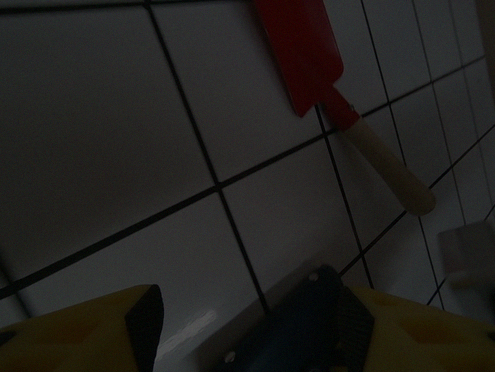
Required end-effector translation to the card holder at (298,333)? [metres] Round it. 0.03 to the right, 0.08 down, 0.05 forward
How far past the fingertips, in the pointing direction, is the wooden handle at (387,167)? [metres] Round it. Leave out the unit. 0.14
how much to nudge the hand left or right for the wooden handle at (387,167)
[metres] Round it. 0.10 to the right
